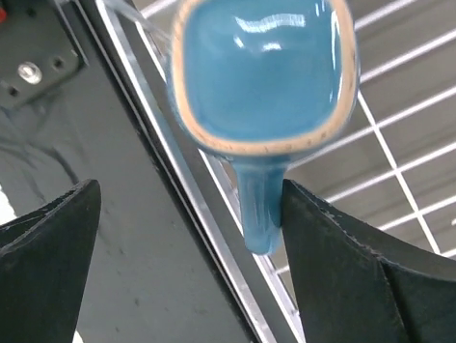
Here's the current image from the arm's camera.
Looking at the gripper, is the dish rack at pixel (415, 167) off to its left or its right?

Confirmed: right.

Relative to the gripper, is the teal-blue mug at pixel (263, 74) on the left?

no

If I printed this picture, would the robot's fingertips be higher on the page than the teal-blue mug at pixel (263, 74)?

No.

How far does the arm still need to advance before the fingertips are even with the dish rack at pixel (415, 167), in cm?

Approx. 5.8 cm.

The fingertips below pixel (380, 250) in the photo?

No.

